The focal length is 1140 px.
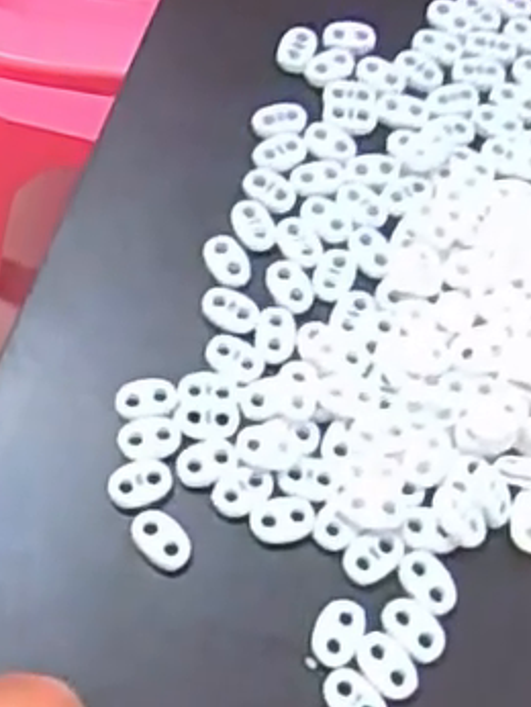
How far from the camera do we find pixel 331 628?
38.4 centimetres

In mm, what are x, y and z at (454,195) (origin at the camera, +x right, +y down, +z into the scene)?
(75, -63, 459)

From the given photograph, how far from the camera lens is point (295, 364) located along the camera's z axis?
419 millimetres

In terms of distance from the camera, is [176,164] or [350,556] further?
[176,164]

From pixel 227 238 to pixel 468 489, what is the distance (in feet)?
0.433

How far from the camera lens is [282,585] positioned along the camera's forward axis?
1.283 ft

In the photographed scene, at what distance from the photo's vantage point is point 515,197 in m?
0.462

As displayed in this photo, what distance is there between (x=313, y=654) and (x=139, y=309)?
14.3cm

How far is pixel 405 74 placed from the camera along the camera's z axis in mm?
488

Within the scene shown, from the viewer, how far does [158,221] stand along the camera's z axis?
0.457 m

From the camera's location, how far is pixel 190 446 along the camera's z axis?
0.406 meters

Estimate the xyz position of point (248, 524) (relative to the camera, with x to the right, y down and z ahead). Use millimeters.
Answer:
(-6, 59, 399)

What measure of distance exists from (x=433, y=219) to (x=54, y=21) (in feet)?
2.425

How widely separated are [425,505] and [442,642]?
1.81 inches

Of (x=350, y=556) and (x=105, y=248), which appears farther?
(x=105, y=248)

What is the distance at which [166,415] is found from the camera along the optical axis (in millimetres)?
410

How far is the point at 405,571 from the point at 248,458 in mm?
66

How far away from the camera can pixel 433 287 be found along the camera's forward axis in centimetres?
43.6

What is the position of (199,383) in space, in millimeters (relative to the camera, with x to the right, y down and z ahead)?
(-25, 11, 417)

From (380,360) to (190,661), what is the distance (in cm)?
12.8
